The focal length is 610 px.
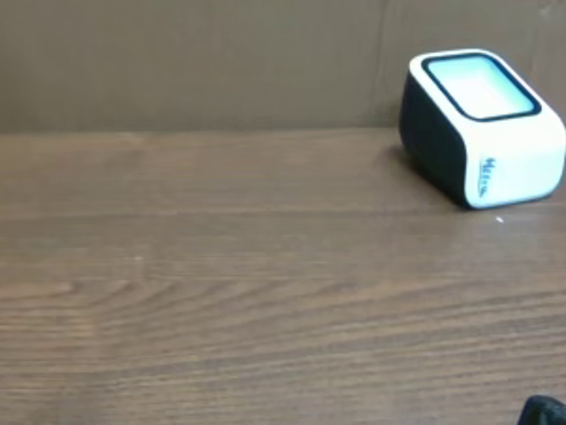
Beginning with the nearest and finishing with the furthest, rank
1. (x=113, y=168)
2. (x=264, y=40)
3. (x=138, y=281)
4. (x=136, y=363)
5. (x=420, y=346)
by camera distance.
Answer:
1. (x=136, y=363)
2. (x=420, y=346)
3. (x=138, y=281)
4. (x=113, y=168)
5. (x=264, y=40)

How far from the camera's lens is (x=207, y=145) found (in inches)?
23.11

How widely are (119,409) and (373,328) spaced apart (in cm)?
15.6

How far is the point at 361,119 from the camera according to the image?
645mm

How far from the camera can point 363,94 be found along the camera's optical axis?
2.072 ft

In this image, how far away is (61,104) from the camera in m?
0.610

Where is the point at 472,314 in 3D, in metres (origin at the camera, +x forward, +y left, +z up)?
(0.390, -0.112, -0.062)

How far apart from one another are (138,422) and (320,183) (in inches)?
11.25

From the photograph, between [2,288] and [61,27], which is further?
[61,27]

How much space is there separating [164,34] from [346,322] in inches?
13.85

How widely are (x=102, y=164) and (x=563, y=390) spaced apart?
394 mm

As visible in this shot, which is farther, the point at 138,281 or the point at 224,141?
the point at 224,141

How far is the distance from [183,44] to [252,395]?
384mm

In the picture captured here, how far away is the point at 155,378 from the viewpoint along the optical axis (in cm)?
32.3

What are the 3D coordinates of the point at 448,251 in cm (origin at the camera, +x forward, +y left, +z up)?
(45.1, -11.3, -2.7)

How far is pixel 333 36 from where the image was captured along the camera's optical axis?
59.9 centimetres

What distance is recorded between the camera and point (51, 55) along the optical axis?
0.584m

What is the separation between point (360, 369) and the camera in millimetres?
344

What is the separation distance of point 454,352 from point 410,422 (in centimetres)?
6.1

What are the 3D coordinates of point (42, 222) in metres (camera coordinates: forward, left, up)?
(0.452, 0.187, -0.008)

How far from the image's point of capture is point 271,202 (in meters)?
0.497

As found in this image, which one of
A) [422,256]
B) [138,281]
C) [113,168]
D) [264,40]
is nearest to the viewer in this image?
[138,281]

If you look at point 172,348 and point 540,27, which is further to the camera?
point 540,27
